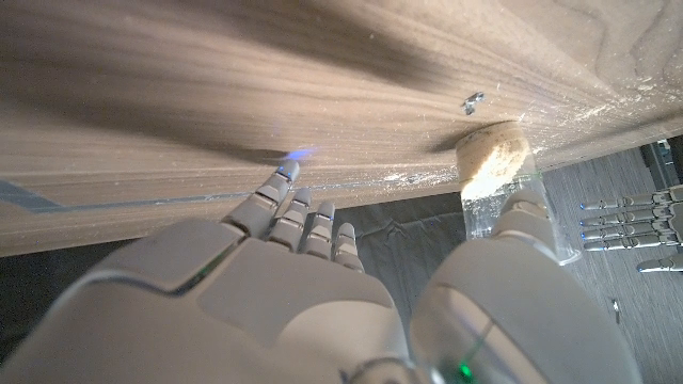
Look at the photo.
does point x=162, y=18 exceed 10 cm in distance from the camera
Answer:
nope
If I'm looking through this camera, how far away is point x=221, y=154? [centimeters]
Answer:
Depth: 16.1 cm.
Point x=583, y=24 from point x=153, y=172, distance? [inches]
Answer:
approx 10.1 in
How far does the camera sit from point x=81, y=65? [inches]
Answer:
Depth: 2.9 in.
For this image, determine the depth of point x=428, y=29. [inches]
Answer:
Roughly 3.6 in from the viewpoint.
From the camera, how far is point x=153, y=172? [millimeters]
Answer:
The depth is 166 mm.
